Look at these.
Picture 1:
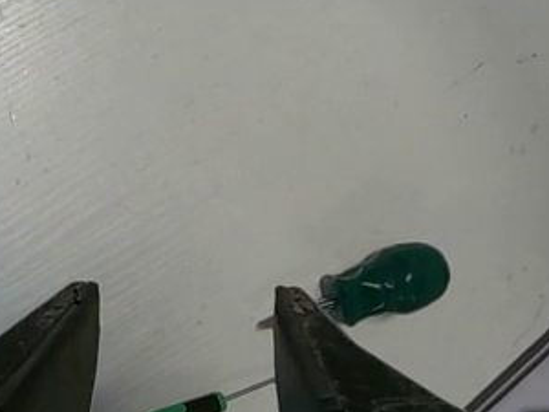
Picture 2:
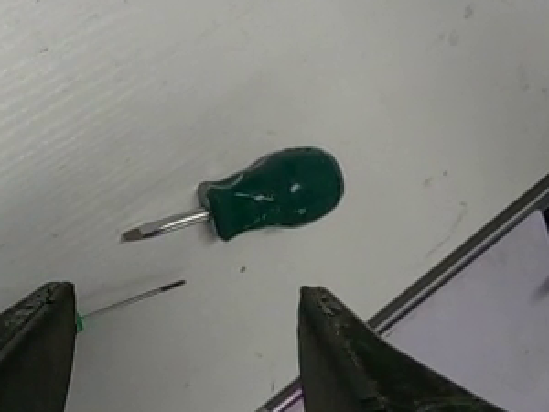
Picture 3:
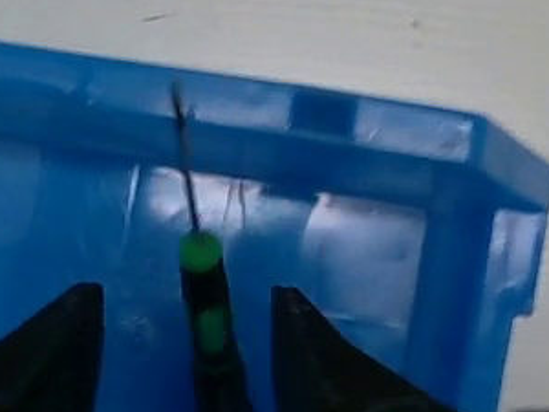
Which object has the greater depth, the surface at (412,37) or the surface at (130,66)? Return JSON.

{"answer": "surface at (412,37)"}

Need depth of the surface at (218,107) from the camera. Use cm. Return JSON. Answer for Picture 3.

{"answer_cm": 14.4}

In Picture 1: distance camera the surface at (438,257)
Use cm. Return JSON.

{"answer_cm": 36.2}

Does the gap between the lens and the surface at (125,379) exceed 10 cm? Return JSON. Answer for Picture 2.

{"answer": true}

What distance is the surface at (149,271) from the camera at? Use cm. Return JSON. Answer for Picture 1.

{"answer_cm": 32.0}

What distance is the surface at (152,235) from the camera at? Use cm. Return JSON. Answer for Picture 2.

{"answer_cm": 31.0}

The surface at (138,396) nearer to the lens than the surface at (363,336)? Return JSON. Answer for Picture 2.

{"answer": false}

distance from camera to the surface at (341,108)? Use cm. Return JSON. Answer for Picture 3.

{"answer_cm": 14.4}

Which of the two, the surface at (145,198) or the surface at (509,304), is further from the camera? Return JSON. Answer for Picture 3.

{"answer": "surface at (145,198)"}

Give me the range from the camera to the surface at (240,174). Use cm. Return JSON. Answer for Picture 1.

{"answer_cm": 34.1}

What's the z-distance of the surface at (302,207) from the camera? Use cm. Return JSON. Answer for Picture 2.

{"answer_cm": 31.2}

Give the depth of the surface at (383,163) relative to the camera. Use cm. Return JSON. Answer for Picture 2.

{"answer_cm": 36.3}

